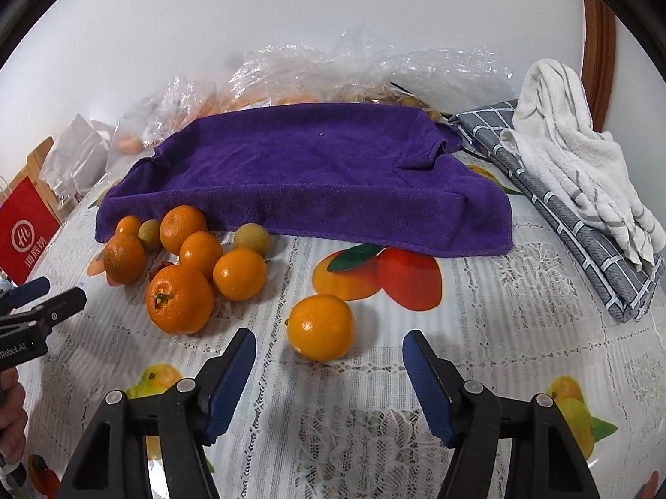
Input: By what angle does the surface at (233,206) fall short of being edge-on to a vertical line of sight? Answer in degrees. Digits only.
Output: 8
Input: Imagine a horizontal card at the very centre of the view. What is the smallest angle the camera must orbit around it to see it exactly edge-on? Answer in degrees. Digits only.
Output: 47
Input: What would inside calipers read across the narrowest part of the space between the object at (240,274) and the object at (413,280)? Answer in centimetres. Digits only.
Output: 6.9
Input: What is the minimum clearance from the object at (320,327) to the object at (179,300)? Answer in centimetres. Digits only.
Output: 4.8
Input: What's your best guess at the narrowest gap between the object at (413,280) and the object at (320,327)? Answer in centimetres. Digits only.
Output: 3.8
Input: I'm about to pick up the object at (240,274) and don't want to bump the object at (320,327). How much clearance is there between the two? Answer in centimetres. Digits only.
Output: 3.2
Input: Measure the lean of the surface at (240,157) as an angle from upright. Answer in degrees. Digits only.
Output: 89
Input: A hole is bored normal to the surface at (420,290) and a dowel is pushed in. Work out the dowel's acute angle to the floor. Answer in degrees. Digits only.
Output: 88
